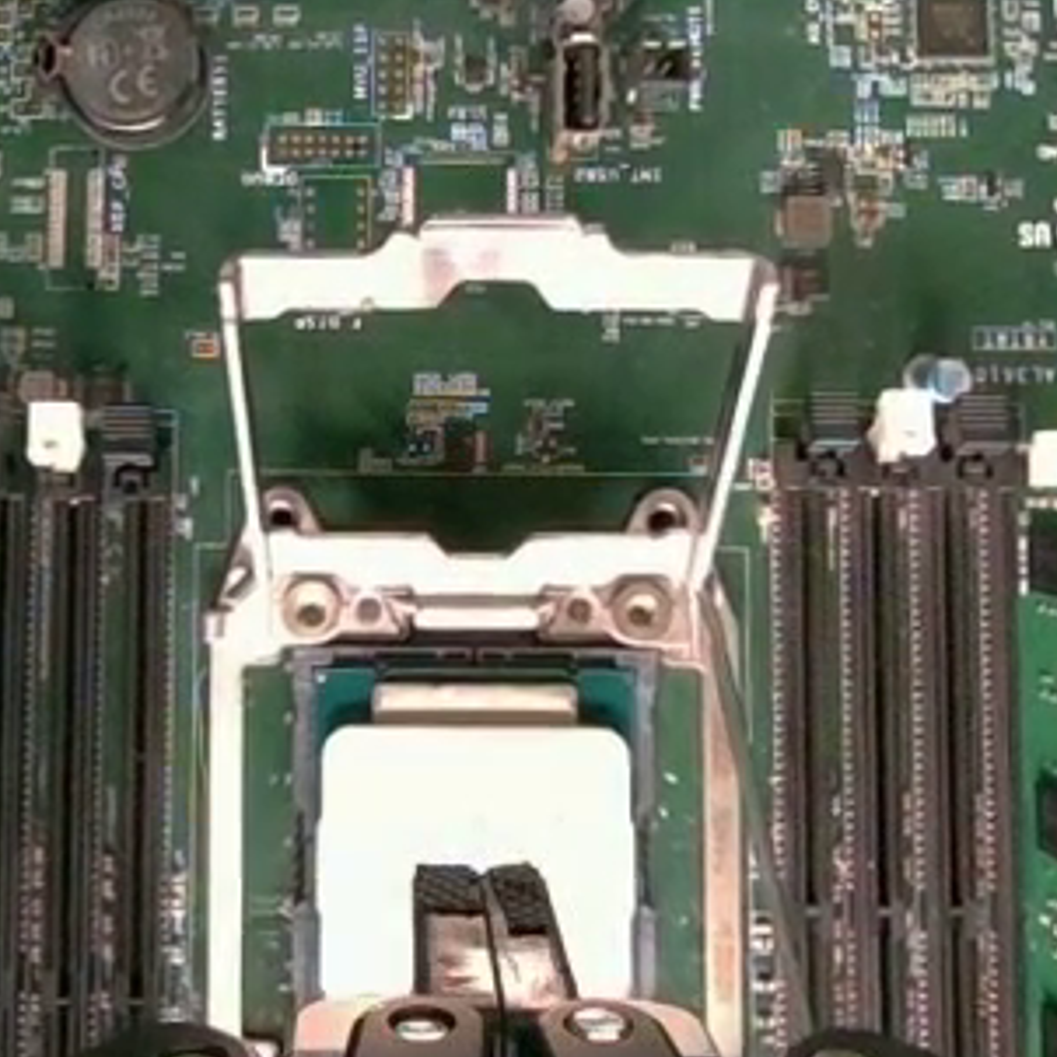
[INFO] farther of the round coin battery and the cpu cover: The round coin battery.
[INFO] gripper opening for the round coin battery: 2.2 centimeters.
